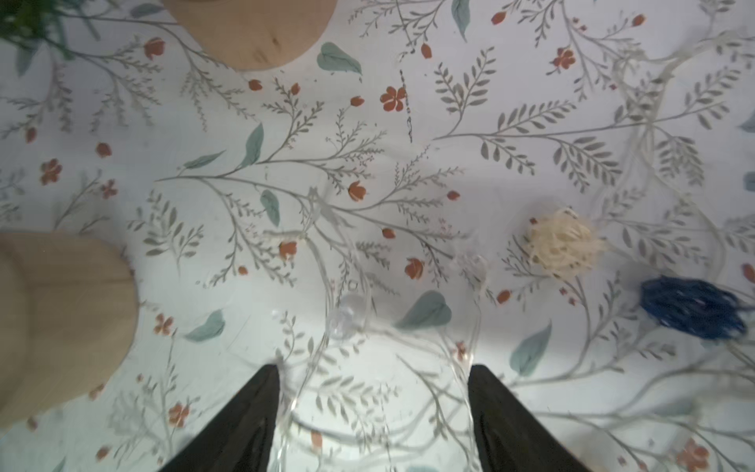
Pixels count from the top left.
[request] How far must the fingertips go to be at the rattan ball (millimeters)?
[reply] About 117 millimetres
